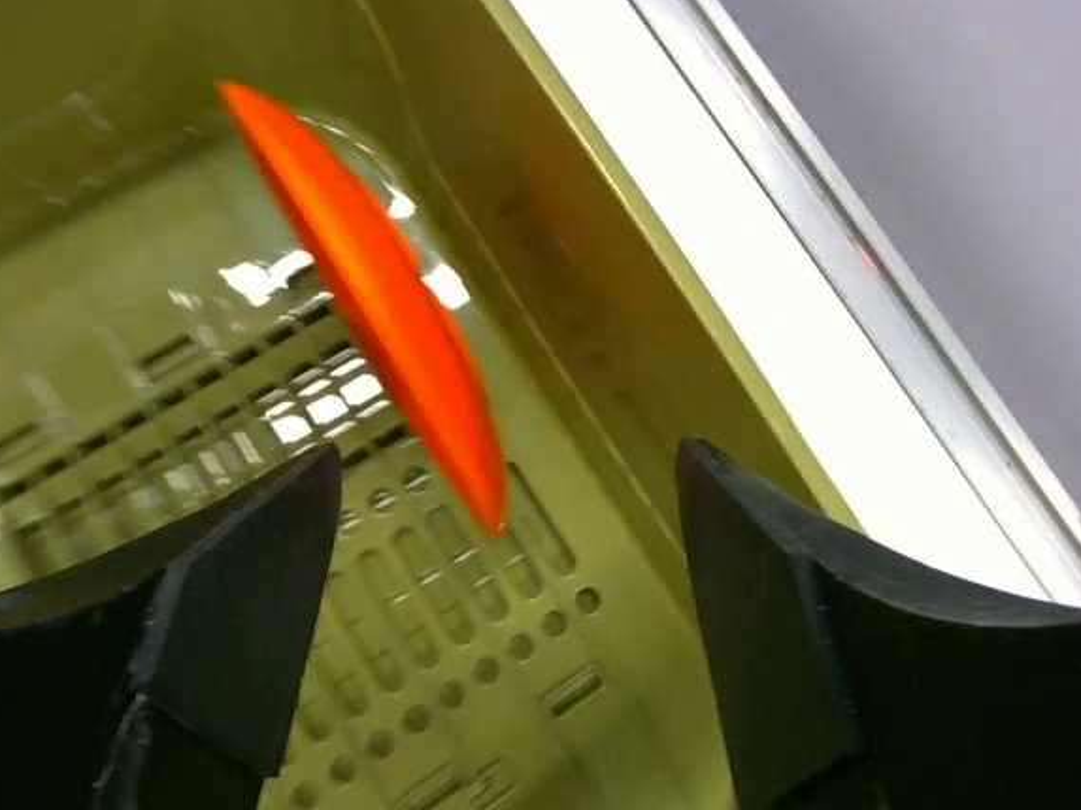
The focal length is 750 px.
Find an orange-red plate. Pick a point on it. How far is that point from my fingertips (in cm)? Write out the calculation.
Where the fingertips would meet: pixel (507, 459), depth ≈ 14.9 cm
Orange-red plate: pixel (410, 338), depth ≈ 15.4 cm
Ahead = object depth − fingertip depth = 15.4 − 14.9 = 0.5 cm
Right of the fingertips ≈ -2.0 cm
Down from the fingertips ≈ -2.4 cm
Distance = √(ahead² + right² + down²) = √(0.5² + (-2.0)² + (-2.4)²) = 3.2 cm
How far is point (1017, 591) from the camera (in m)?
0.333
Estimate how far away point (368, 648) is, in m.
0.277
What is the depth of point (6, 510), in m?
0.270
